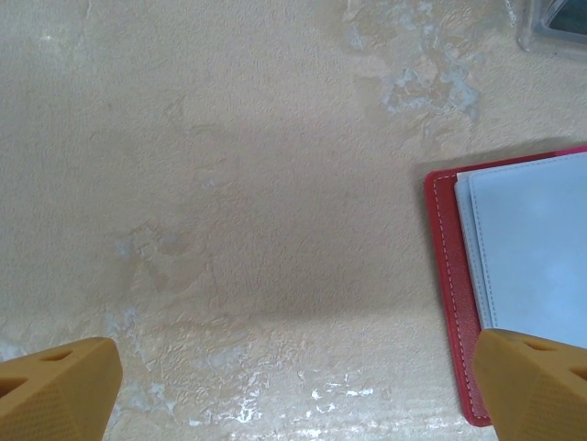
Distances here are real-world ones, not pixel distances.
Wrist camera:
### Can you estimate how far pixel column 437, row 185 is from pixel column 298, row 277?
Pixel column 437, row 185 lies at a distance from pixel column 298, row 277 of about 69 millimetres.

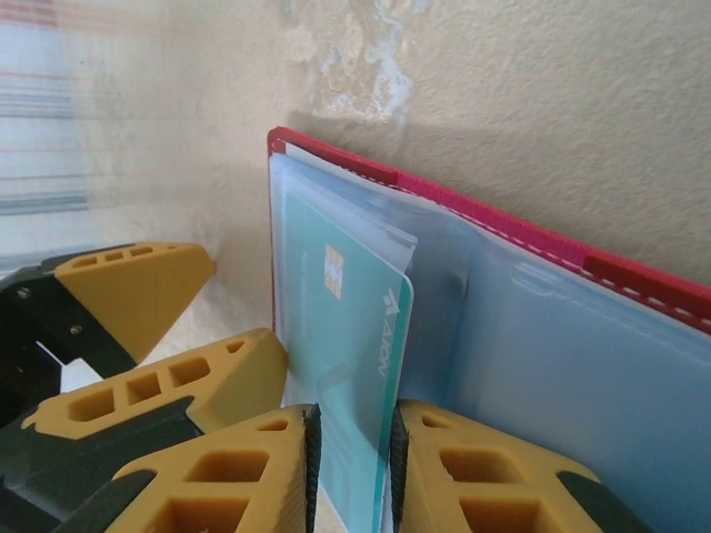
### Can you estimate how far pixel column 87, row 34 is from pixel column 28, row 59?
Pixel column 87, row 34 lies at a distance from pixel column 28, row 59 of about 227 millimetres.

